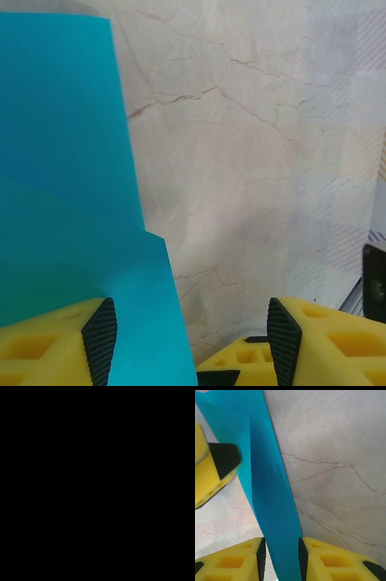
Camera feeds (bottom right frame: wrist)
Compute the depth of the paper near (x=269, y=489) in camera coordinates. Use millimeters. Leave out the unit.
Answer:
111
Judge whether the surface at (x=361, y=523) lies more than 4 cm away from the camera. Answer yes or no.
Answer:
yes
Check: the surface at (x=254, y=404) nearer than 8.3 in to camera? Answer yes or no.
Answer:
yes
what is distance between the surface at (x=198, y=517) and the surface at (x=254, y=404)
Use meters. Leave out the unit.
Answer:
0.184
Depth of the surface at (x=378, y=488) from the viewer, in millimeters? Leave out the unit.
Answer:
72
